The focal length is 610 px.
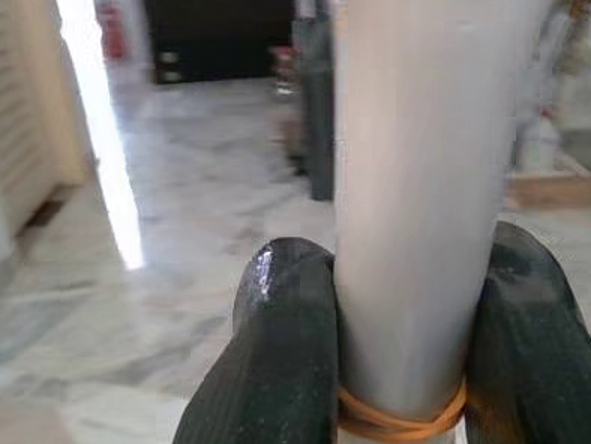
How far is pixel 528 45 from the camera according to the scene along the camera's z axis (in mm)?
64

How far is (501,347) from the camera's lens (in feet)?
0.239

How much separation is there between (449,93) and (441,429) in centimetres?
5.1

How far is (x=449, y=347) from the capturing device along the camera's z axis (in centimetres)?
8.1

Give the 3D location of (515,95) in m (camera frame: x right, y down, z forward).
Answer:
(0.025, -0.014, 0.067)

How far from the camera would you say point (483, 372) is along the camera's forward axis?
7.7 centimetres

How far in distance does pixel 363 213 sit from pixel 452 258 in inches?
0.48

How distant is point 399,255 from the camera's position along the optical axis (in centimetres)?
7.3

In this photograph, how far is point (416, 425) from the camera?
0.085 meters

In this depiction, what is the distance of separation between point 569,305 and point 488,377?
0.58 inches

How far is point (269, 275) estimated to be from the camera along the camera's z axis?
0.274 ft

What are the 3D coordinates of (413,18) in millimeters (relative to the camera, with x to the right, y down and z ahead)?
(12, -20, 60)

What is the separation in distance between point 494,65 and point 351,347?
0.138 ft

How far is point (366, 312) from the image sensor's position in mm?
79

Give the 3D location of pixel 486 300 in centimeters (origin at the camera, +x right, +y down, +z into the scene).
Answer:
(2.6, 1.1, 7.9)

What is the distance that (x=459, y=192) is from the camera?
0.068 metres
